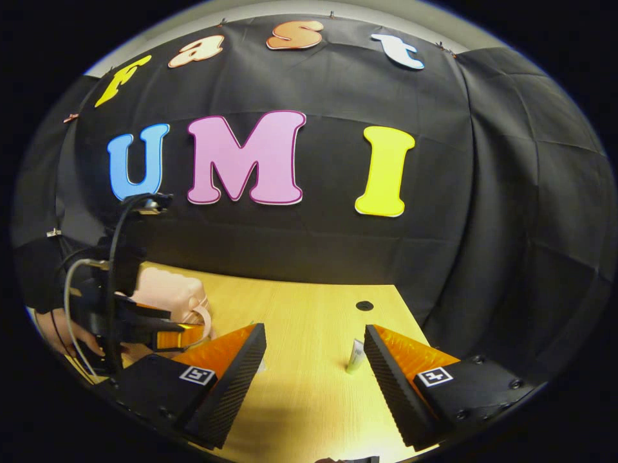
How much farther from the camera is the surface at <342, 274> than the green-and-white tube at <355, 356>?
0.393 m.
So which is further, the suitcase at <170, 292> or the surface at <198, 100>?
The surface at <198, 100>.
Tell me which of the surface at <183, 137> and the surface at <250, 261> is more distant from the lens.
The surface at <250, 261>.
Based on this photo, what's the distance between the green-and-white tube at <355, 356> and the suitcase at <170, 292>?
0.406 m.
